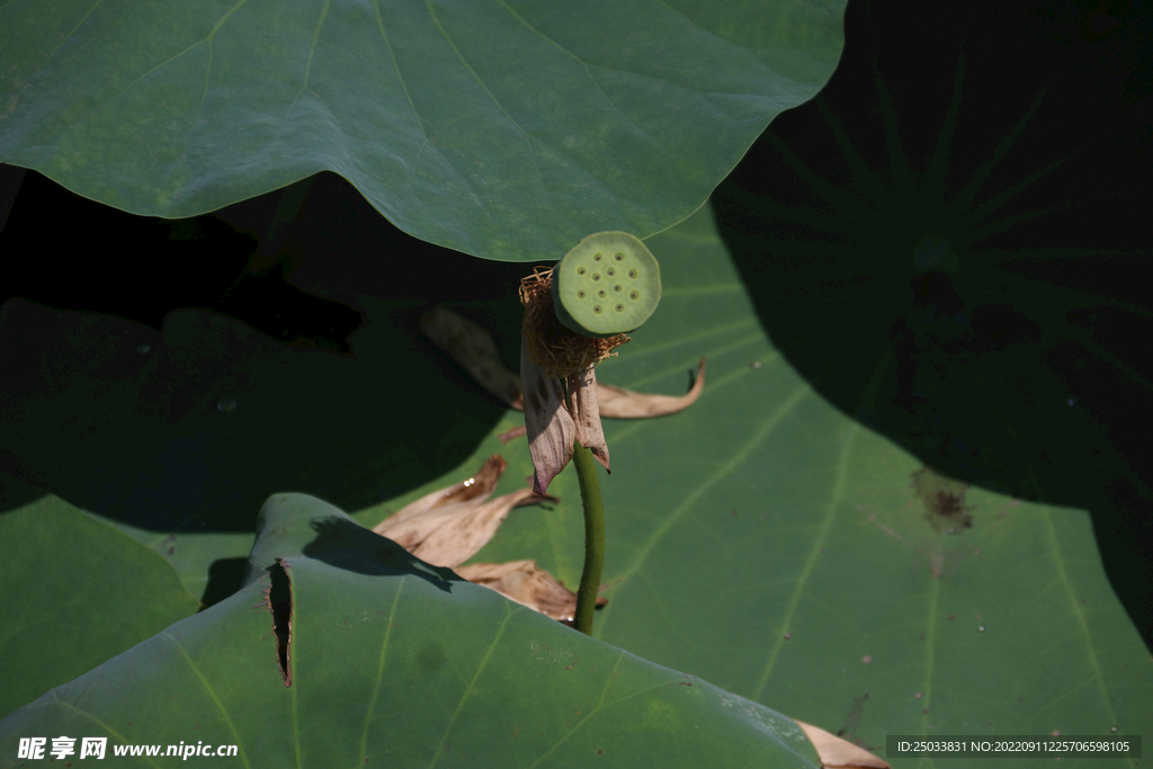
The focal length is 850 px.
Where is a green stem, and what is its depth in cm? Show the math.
Position in the image: (589, 537)
Opposite edges: (584, 447), (589, 634)
Span in pixels = sqrt((589 - 584)^2 + (634 - 447)^2) = 187 px
Real span ≈ 8.4 cm
Distance = focal length * real span / span in pixels = 850 * 8.4 / 187 = 38.2 cm
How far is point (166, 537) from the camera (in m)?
0.513
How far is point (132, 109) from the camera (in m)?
0.386
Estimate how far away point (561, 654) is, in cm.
37.0
